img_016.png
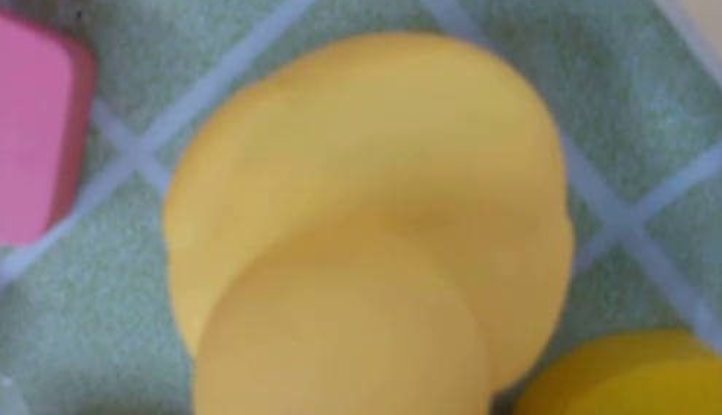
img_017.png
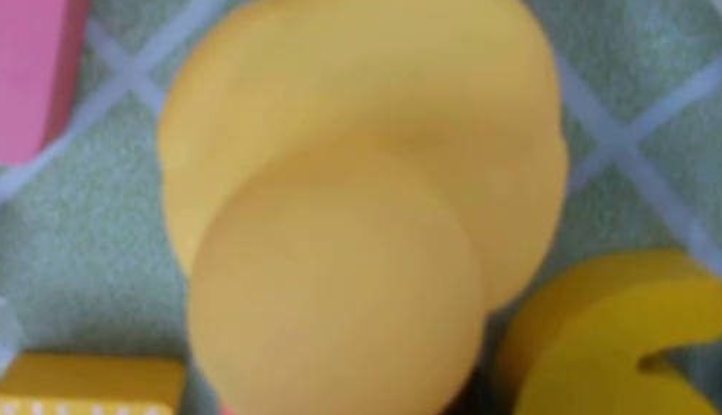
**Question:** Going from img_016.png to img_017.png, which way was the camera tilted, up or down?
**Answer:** down

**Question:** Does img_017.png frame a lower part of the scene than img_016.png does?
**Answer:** yes

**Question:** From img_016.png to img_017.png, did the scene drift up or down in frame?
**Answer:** up

